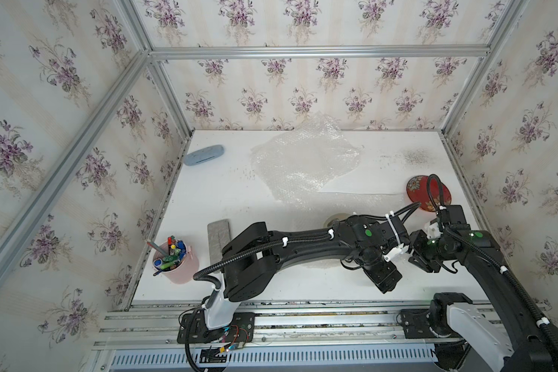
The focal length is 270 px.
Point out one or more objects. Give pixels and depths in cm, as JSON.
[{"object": "bubble wrap around orange plate", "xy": [316, 148], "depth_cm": 114.5}, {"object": "aluminium front rail", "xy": [280, 323], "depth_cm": 76.0}, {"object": "white vented panel", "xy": [401, 355], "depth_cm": 71.0}]
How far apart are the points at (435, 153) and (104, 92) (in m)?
1.200
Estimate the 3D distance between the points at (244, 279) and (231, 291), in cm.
3.8
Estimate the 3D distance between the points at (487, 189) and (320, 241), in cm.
83.1
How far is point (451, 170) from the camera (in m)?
1.113
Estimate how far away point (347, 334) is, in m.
0.738
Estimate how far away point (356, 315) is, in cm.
77.0
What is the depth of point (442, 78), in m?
1.079
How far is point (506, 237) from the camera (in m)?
0.929
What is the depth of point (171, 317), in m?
0.769
